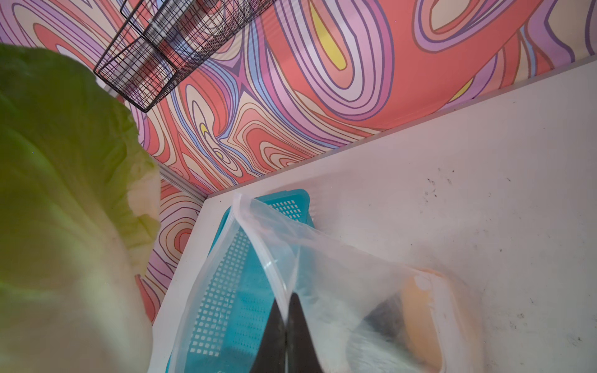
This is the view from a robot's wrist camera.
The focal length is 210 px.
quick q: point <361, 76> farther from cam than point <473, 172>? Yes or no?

yes

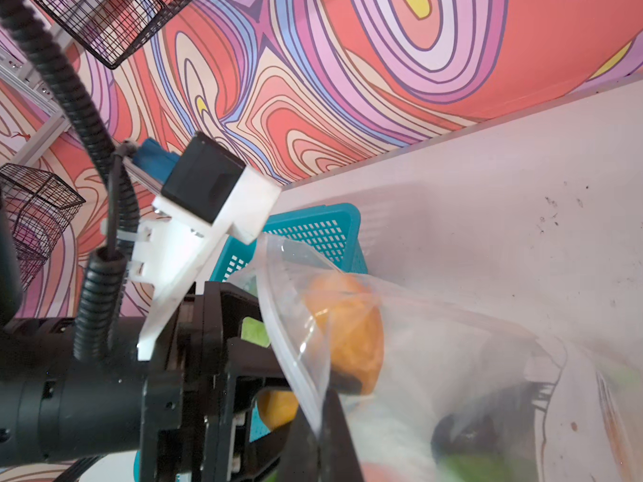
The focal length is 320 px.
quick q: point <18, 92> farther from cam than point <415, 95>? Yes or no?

yes

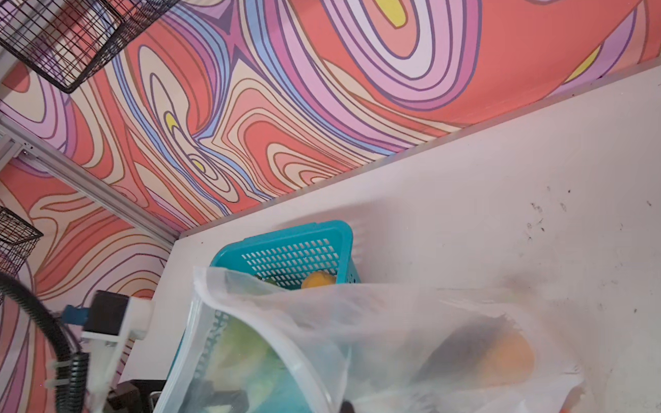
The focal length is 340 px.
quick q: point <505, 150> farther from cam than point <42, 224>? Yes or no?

no

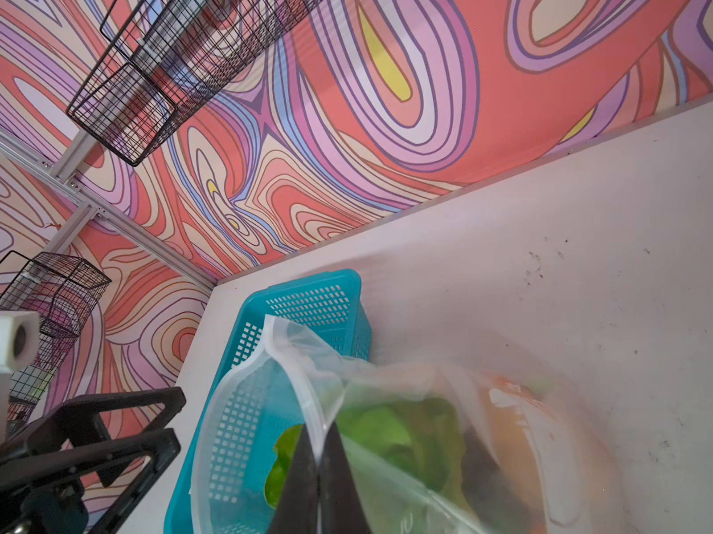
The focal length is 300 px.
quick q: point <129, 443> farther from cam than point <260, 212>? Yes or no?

no

